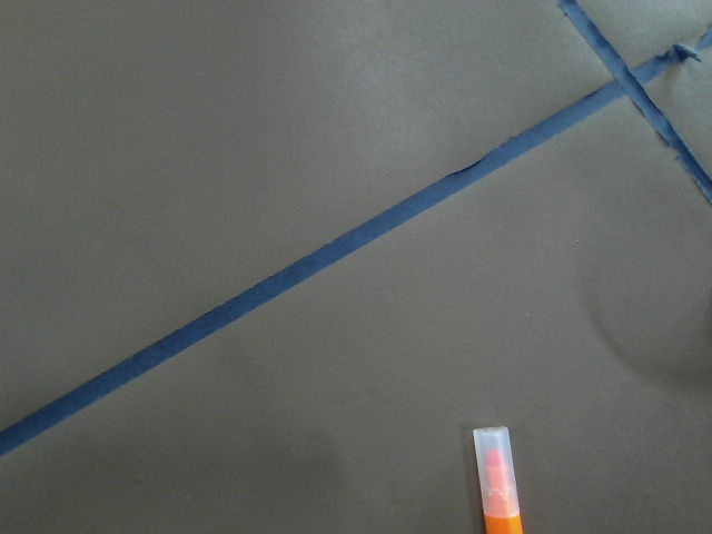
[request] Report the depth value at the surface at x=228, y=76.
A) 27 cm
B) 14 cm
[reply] A
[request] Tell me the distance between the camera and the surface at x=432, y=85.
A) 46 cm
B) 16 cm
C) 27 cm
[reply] C
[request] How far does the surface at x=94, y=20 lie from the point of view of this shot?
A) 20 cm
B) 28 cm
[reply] B
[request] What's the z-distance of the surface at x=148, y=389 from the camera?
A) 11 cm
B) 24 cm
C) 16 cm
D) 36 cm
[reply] B
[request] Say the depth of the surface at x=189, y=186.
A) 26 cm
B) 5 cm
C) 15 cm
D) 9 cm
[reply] A
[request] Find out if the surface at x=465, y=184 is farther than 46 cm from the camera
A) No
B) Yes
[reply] A
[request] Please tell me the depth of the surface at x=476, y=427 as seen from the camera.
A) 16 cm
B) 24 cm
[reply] B
